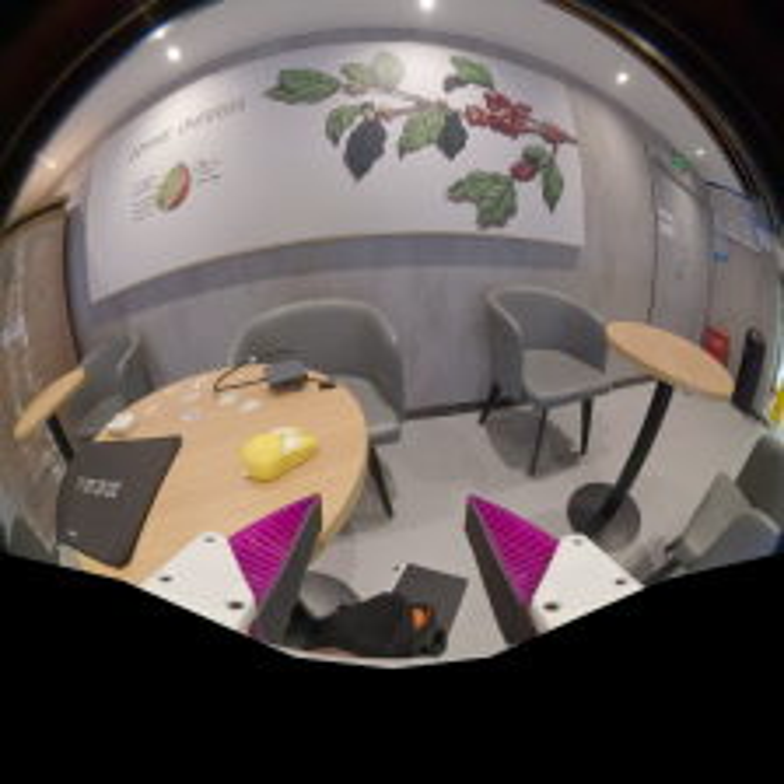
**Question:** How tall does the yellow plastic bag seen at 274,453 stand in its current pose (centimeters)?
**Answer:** The yellow plastic bag seen at 274,453 rises 3.5 cm from the work surface.

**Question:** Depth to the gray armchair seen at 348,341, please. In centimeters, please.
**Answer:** The gray armchair seen at 348,341 is at a depth of 127.7 cm.

